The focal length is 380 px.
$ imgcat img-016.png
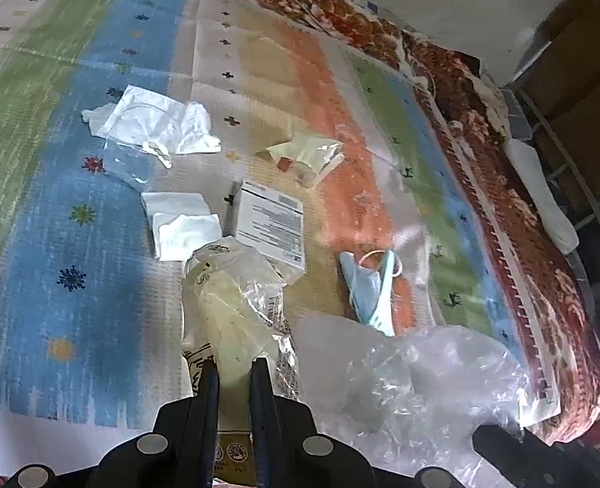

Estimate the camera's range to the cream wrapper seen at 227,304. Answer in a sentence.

The scene depth at the cream wrapper seen at 227,304 is 12.1 centimeters.

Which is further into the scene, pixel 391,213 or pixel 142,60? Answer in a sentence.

Comparing pixel 142,60 and pixel 391,213, the more distant object is pixel 391,213.

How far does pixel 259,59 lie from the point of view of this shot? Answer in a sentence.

From the lens, pixel 259,59 is about 58.2 centimeters away.

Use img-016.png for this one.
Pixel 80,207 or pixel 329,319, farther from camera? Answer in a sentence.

Comparing pixel 80,207 with pixel 329,319, the object at greater depth is pixel 80,207.

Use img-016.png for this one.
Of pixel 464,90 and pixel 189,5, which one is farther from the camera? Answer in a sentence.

Between pixel 189,5 and pixel 464,90, the one lying at greater depth is pixel 464,90.

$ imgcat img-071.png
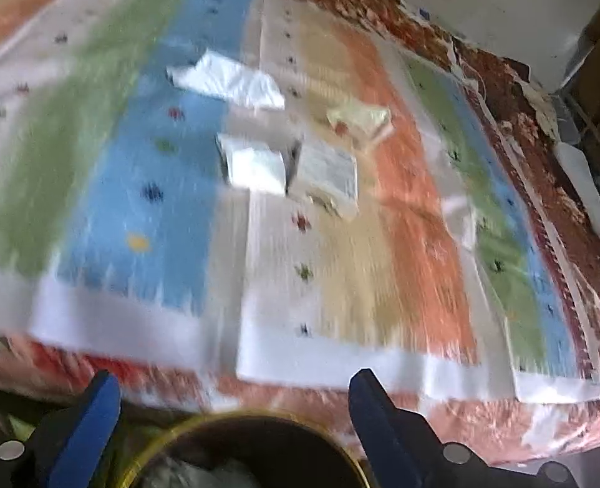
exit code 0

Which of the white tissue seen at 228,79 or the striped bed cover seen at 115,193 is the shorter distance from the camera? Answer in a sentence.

Of the white tissue seen at 228,79 and the striped bed cover seen at 115,193, the camera is closer to the striped bed cover.

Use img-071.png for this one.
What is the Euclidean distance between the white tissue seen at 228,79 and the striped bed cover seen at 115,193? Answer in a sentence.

Going straight from the white tissue seen at 228,79 to the striped bed cover seen at 115,193 covers 22.6 centimeters.

